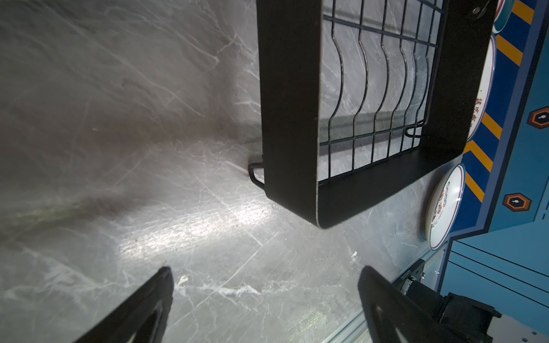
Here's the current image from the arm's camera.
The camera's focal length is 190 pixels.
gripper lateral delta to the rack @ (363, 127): right: 4.5 in
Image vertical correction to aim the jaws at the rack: up
